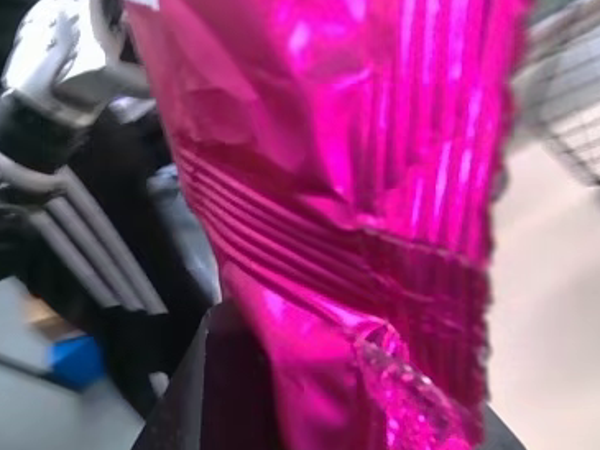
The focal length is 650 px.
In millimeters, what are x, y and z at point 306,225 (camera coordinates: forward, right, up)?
(62, 1, 0)

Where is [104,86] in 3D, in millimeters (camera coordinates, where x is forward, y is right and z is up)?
(341, -104, 74)

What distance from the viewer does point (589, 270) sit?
14.42 inches

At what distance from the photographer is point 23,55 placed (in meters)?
0.356

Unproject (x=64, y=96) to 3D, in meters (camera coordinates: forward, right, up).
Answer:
(0.352, -0.130, 0.071)

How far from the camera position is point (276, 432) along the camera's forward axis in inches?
2.47

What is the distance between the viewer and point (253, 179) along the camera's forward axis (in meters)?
0.065

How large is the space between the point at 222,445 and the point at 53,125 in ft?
1.128

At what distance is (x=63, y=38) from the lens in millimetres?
343

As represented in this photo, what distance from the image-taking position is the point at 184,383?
67 mm

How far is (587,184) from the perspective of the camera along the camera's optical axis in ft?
1.375

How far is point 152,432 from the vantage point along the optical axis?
65 millimetres

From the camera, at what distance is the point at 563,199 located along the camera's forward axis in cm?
41.9
